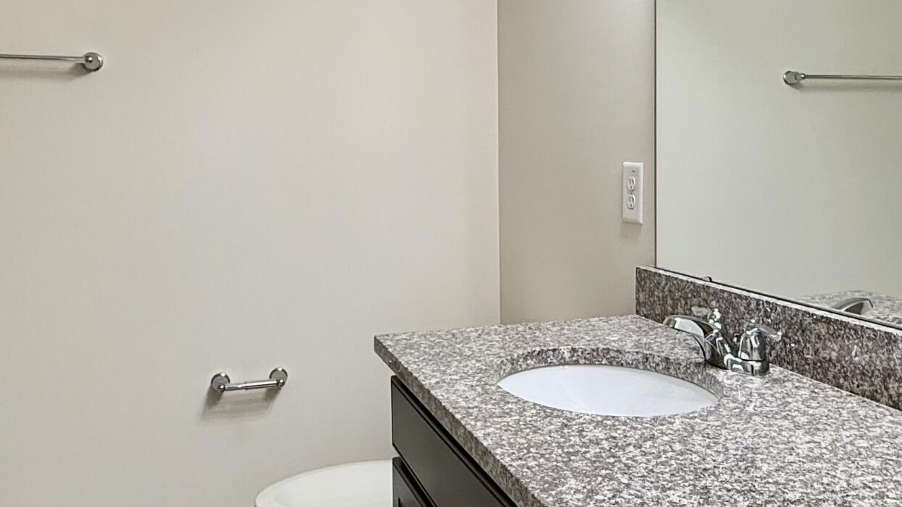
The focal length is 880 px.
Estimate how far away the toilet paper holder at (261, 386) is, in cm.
238.1
